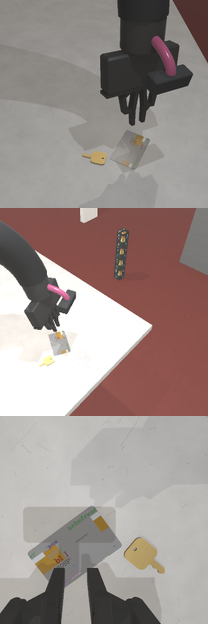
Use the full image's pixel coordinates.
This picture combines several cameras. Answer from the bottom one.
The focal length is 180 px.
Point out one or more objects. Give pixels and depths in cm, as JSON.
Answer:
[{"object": "card", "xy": [75, 546], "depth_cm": 18.9}, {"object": "key", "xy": [143, 555], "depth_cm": 19.9}]

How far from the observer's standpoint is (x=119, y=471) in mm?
191

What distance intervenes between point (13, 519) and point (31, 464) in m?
0.059

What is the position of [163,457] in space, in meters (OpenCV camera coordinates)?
(0.059, -0.063, 0.197)

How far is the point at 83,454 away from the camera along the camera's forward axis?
0.602 feet

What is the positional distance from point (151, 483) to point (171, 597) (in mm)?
124

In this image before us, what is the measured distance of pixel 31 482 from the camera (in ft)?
0.581

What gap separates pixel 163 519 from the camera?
0.202 metres

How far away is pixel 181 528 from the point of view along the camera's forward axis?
8.12 inches

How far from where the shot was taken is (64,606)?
0.193 m

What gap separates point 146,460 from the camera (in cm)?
19.4

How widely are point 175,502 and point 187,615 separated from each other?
123 millimetres

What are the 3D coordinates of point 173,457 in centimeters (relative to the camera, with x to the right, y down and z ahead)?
(6.9, -6.3, 19.9)

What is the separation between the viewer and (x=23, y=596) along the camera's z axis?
7.29 inches

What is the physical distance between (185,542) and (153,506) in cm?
5.1
